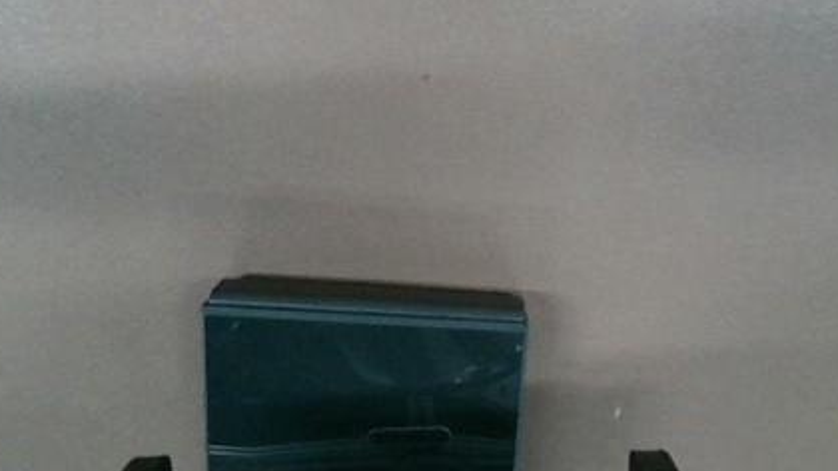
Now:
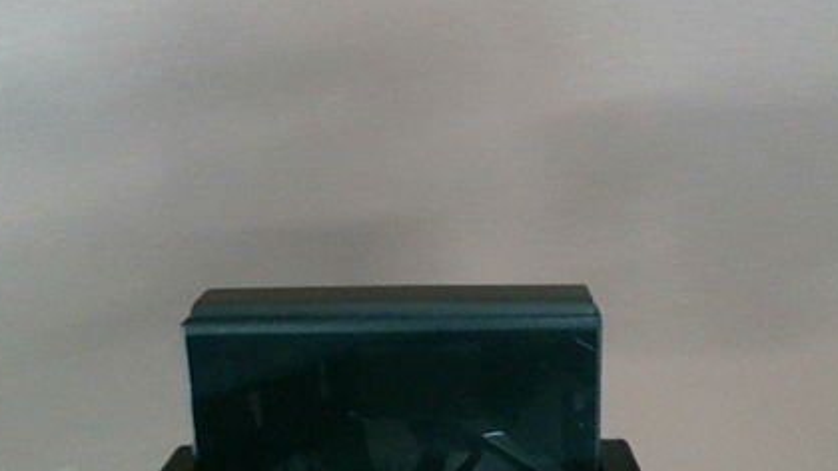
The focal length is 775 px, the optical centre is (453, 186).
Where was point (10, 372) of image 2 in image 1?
[628, 231]
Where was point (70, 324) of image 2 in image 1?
[767, 169]
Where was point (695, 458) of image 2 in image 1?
out of view
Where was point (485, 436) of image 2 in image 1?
moved
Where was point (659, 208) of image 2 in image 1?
out of view
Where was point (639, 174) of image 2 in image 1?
out of view
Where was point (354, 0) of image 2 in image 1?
out of view
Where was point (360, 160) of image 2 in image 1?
out of view
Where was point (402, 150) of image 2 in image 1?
out of view
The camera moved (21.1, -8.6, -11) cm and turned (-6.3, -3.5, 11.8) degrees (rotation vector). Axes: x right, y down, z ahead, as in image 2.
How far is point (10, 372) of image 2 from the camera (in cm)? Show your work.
Same point in image 1: (628, 231)
Lens distortion: small
Without the rotation = (628, 231) rotated by (6.3, 3.5, -11.8) degrees = (675, 104)
Shift in x = 675 − 10 = 665 px
Pixels from centre = 675 − 453 = 222 px
Depth = (focal length × move right − pixels from centre × move ahead) ÷ shift = (775 × 21.1 − 222 × (-11)) ÷ 665 = (16352.5 − (-2442)) ÷ 665 = 18794.5 ÷ 665 = 28.3 cm
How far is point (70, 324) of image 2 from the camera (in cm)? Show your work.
Same point in image 1: (767, 169)
Lens distortion: small
Without the rotation = (767, 169) rotated by (6.3, 3.5, -11.8) degrees = (808, 10)
Shift in x = 808 − 70 = 738 px
Pixels from centre = 808 − 453 = 355 px
Depth = (focal length × move right − pixels from centre × move ahead) ÷ shift = (775 × 21.1 − 355 × (-11)) ÷ 738 = (16352.5 − (-3905)) ÷ 738 = 20257.5 ÷ 738 = 27.4 cm
